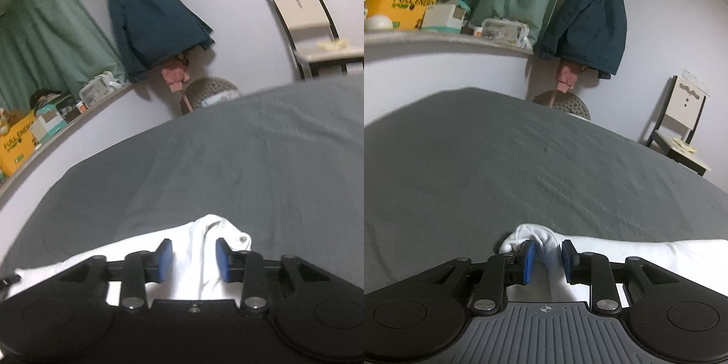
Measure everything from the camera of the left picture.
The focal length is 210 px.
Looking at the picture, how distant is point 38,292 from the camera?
51 mm

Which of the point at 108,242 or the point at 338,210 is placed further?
the point at 108,242

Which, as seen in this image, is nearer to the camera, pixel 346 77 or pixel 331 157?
pixel 331 157

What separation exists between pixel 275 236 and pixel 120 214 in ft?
0.67

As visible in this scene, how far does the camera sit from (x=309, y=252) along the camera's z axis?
119mm

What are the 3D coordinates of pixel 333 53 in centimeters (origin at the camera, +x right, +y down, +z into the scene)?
(71.9, -65.2, 67.3)

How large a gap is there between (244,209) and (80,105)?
1290 millimetres

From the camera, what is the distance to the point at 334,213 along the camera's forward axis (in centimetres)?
12.9

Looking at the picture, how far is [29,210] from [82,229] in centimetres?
50.6

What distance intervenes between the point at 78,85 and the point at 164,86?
61.4 centimetres

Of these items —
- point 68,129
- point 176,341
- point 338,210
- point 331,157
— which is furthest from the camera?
point 68,129

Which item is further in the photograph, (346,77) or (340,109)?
(346,77)

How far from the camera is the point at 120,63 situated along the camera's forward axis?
109.4 cm

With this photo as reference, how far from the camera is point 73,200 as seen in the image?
0.43m

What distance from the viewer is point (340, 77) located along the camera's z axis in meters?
0.27

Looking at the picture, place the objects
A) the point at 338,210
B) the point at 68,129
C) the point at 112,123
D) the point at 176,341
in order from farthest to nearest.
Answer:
the point at 112,123 → the point at 68,129 → the point at 338,210 → the point at 176,341

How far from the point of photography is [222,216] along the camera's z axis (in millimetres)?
187

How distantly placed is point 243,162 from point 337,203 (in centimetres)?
11.8

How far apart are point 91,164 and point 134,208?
1.247ft

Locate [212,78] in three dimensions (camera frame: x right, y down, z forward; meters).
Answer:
(0.213, -0.763, 1.392)

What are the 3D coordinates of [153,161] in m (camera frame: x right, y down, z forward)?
(-0.049, -0.035, 0.352)

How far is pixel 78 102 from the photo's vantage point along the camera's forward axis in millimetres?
1216

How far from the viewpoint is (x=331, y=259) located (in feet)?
0.35
